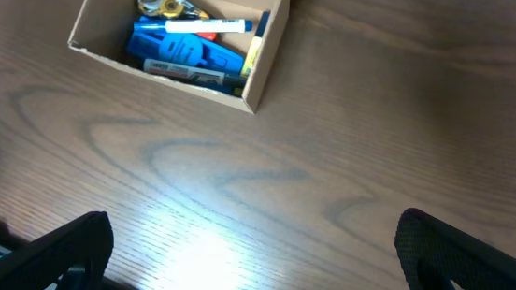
Operator: What's the sideways correction so the jaws line up with the marker near (166, 25)? Measure in m.
Robot: Probably 0.101m left.
Operator: How far back from the lens is the marker near (166, 25)? Measure in m.
Robot: Somewhere near 0.359m.
